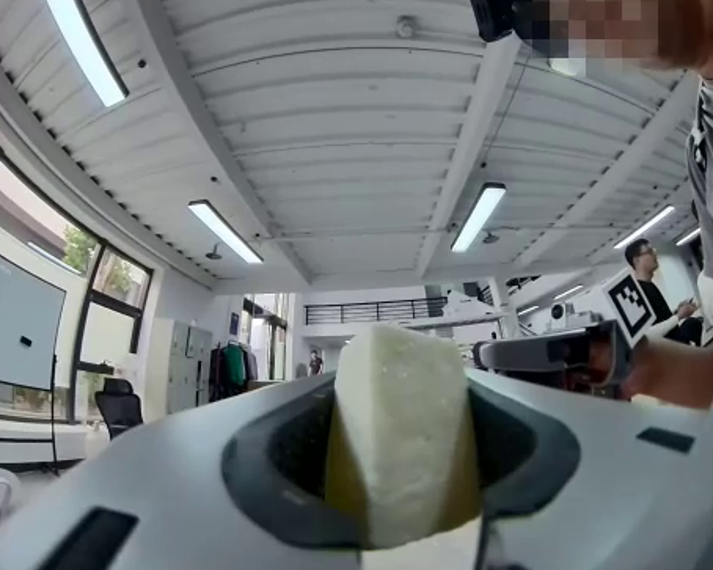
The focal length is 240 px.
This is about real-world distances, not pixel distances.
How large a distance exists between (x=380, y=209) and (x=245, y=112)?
5.275ft

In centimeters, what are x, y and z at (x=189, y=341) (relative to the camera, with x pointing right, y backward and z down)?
(-242.9, -316.2, 85.5)

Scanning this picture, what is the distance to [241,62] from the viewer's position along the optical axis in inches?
40.37

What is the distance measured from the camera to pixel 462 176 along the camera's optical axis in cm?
174.5

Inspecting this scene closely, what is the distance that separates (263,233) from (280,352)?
4.014 m

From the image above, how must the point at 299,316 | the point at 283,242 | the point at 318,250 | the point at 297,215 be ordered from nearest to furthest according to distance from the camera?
the point at 297,215, the point at 283,242, the point at 318,250, the point at 299,316

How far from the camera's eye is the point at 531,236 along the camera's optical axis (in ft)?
9.892

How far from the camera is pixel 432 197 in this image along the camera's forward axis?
90.10 inches

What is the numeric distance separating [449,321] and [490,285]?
4.248ft

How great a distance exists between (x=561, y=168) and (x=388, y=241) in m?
2.282

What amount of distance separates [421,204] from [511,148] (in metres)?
1.086

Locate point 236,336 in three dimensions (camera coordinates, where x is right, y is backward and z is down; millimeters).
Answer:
(-2665, -5102, 1174)

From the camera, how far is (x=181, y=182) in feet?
6.526

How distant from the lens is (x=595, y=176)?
170.7cm

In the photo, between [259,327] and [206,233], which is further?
[259,327]

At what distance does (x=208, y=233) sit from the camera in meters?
2.876

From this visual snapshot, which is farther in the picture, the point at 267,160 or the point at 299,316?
the point at 299,316

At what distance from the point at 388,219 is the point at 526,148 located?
164.6 centimetres

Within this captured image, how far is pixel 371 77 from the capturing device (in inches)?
45.63

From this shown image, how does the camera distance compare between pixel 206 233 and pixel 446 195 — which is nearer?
pixel 446 195

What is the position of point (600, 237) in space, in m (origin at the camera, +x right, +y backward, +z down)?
(4.353, -2.881, -0.735)

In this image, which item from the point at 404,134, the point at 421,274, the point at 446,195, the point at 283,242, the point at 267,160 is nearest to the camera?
the point at 404,134

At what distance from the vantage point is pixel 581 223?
2.489 metres
